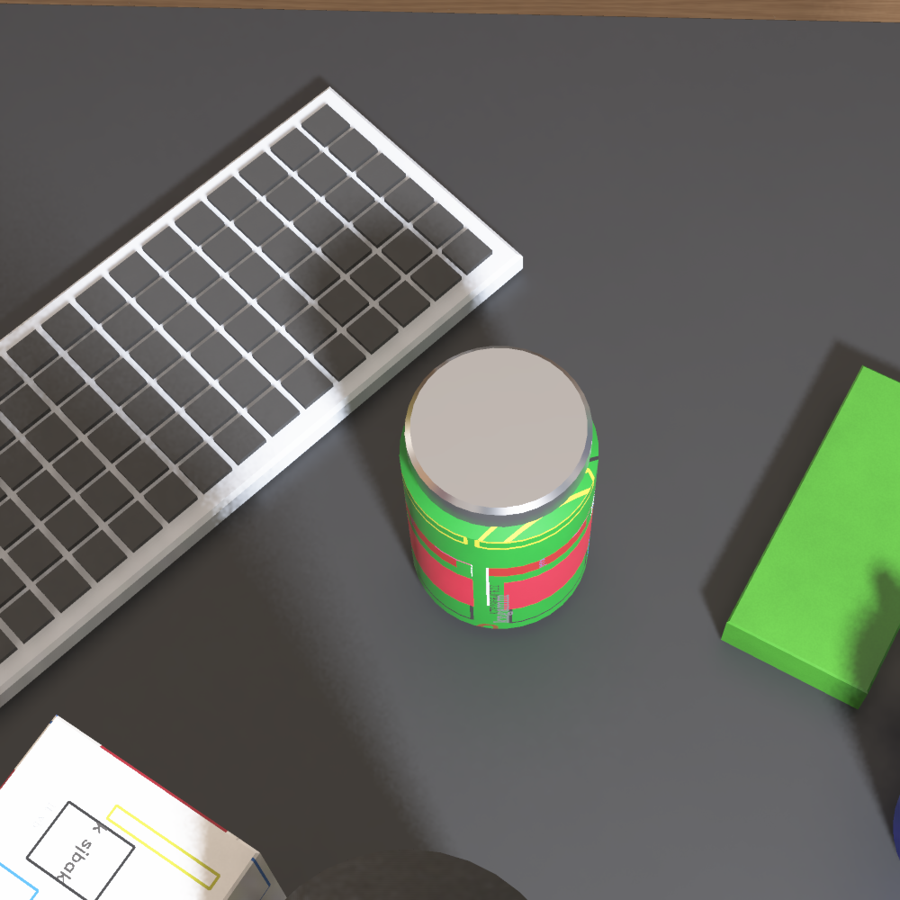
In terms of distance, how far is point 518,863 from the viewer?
68.2 cm

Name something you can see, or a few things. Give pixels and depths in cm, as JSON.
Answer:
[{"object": "box", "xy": [834, 555], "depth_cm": 70.8}]

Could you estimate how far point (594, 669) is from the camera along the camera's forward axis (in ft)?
2.344

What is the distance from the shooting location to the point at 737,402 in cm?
76.3

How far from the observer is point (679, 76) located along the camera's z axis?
83.7 cm

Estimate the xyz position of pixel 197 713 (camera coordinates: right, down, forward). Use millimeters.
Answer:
(-102, 107, 712)

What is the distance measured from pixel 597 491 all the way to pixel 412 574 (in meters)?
0.086

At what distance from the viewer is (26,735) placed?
710 millimetres

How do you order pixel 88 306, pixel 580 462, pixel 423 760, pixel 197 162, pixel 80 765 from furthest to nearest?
pixel 197 162, pixel 88 306, pixel 423 760, pixel 580 462, pixel 80 765

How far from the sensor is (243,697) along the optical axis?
0.714 meters

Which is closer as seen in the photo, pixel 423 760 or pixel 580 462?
pixel 580 462

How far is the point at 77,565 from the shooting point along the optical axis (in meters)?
0.725

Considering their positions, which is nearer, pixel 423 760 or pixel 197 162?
pixel 423 760

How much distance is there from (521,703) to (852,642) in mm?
133

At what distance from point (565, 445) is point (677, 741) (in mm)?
148

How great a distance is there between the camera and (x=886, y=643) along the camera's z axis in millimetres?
692

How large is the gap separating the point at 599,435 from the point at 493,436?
14.0 centimetres

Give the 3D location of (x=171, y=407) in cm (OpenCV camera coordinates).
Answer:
(-11.9, -1.8, 75.2)
